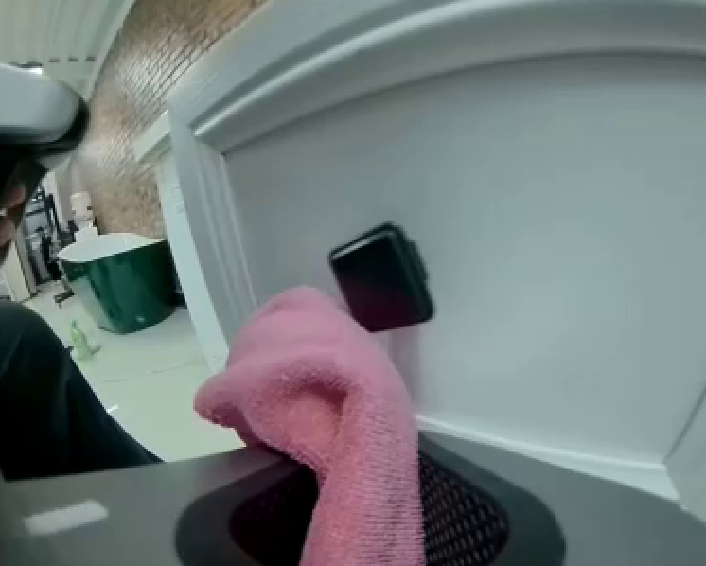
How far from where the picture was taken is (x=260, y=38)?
88 mm

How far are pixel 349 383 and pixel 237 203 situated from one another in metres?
0.104

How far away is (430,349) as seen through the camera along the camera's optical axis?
9.8 centimetres

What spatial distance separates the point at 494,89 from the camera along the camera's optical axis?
0.193ft

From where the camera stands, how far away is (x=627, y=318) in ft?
0.185

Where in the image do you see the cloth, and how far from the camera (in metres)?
(335, 453), 0.074 metres

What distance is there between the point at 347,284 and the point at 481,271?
0.047 m

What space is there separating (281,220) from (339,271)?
0.143ft

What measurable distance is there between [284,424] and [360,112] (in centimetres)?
9.7

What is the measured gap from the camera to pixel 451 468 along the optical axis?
6.8 cm

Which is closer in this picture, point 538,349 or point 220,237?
point 538,349

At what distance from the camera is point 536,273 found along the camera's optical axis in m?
0.069

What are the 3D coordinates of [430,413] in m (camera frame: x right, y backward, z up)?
(0.031, -0.107, -0.054)

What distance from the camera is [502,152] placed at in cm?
6.4

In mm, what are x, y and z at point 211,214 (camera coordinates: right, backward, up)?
(-76, -143, 36)

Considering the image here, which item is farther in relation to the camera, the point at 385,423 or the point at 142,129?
the point at 142,129

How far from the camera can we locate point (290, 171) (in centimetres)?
10.8

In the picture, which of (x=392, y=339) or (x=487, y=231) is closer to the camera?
(x=487, y=231)
